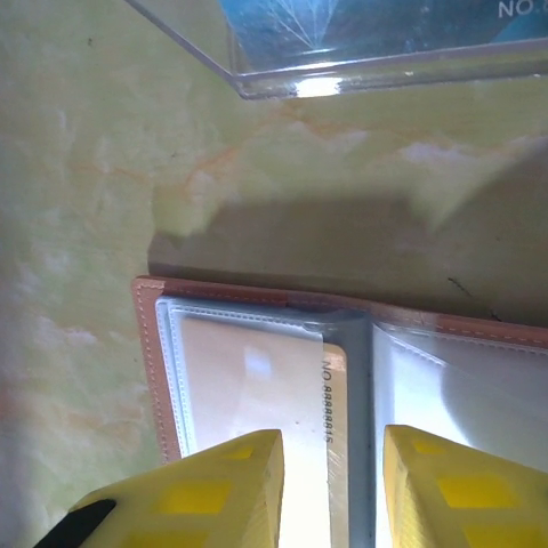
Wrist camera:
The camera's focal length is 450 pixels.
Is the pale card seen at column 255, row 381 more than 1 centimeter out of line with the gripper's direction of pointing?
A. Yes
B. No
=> A
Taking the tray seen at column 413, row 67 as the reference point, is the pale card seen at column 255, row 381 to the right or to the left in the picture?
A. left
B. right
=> A
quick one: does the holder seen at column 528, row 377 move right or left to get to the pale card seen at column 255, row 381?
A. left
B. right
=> A
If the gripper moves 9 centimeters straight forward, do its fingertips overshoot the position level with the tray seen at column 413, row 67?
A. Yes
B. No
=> A
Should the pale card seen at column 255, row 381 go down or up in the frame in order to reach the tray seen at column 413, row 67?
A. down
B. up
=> B
